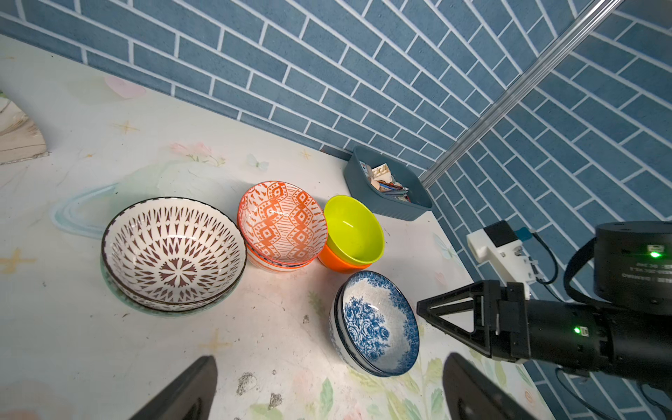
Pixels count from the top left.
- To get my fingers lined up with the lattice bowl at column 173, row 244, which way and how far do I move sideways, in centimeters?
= left 16.9
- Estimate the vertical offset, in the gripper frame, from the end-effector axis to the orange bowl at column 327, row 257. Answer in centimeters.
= down 10.9
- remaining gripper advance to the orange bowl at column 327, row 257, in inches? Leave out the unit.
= 8.9
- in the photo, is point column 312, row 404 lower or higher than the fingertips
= lower
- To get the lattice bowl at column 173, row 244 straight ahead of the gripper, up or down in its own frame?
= down
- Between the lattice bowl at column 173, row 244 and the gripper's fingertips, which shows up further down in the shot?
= the gripper's fingertips
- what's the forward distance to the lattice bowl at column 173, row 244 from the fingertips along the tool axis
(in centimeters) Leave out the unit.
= 15.9
